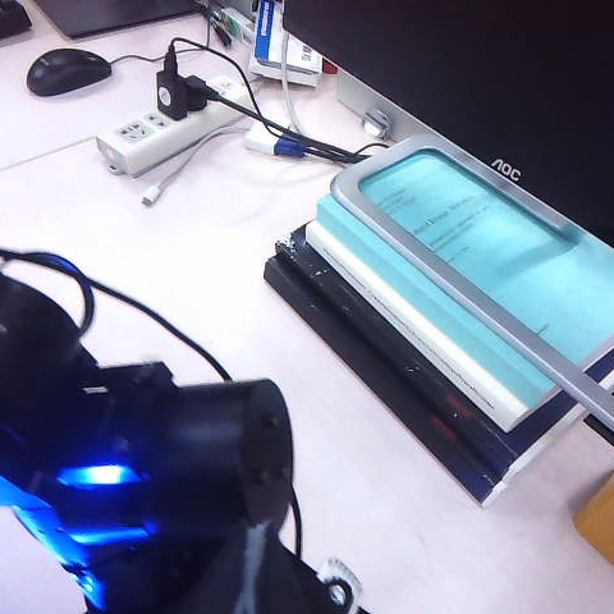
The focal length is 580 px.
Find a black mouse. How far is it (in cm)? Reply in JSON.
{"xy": [62, 70], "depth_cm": 75.6}
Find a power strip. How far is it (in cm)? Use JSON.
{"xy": [132, 147], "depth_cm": 65.3}
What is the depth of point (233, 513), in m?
0.198
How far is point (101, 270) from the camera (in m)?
0.586
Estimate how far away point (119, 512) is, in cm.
21.2
